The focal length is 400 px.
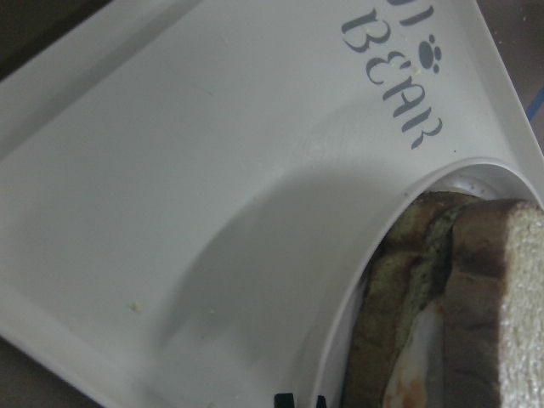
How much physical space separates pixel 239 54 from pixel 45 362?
136mm

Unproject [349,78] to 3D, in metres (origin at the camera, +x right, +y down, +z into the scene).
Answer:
(0.038, -0.064, 0.197)

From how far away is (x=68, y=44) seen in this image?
0.133 meters

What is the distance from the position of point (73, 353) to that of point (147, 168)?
2.73 inches

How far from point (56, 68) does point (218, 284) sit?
0.323 ft

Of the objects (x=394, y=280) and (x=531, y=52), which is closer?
(x=394, y=280)

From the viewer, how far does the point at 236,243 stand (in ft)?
0.553

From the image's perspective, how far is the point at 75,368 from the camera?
0.137 m

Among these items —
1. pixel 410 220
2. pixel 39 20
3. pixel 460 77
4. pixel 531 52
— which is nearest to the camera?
pixel 39 20

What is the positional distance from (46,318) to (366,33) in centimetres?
18.9

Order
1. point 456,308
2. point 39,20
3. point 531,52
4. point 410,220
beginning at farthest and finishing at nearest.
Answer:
point 531,52 > point 410,220 > point 456,308 > point 39,20

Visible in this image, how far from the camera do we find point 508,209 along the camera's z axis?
154 millimetres

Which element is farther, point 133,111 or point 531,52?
point 531,52

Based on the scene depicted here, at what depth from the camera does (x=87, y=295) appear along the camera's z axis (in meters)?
0.139

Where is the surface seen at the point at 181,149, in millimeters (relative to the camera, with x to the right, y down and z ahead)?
(-36, -22, 155)

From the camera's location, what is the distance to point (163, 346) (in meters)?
0.153

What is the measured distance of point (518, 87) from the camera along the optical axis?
0.900ft

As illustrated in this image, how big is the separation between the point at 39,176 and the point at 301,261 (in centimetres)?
11.2

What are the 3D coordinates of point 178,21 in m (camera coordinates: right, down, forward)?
(-0.036, -0.071, 0.152)

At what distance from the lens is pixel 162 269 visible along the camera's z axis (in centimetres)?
15.2

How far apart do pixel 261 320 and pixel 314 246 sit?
0.140 ft

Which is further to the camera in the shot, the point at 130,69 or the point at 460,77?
the point at 460,77

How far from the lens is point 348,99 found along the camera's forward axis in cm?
19.7
